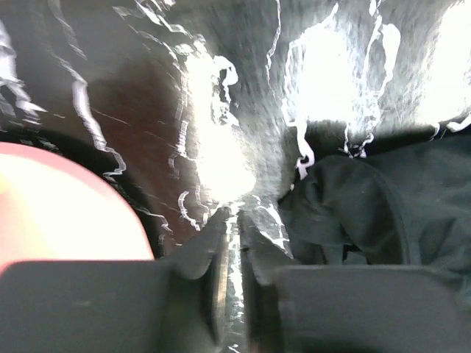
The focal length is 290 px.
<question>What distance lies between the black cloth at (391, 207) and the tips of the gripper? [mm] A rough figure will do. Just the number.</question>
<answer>96</answer>
